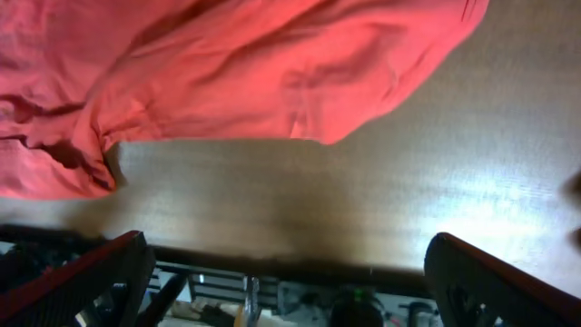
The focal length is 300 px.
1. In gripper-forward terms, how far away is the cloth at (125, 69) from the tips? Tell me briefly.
The cloth is 25.0 cm ahead.
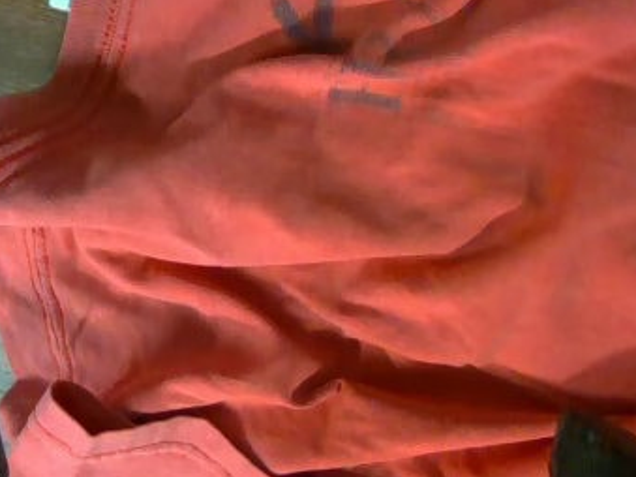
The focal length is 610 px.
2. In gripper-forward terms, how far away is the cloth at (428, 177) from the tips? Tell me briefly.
The cloth at (428, 177) is 11.0 cm ahead.
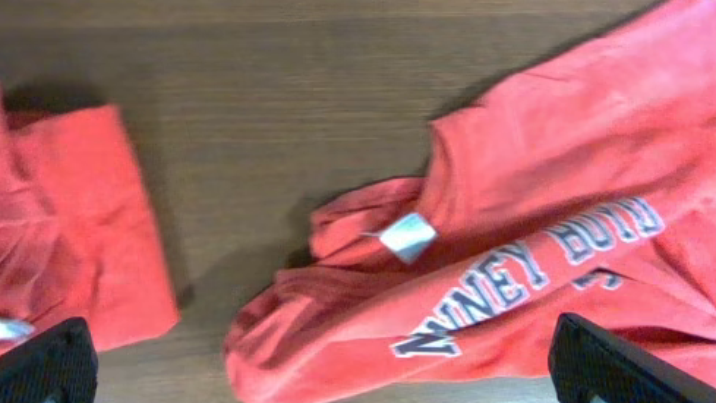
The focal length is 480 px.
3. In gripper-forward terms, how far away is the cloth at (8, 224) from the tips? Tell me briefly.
The cloth at (8, 224) is 20.3 cm ahead.
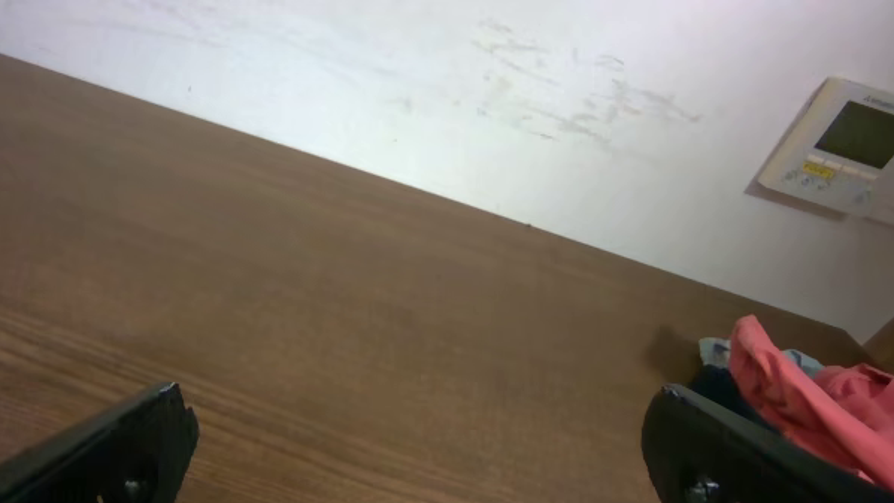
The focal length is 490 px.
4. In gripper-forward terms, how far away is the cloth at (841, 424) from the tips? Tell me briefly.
The cloth at (841, 424) is 16.5 cm ahead.
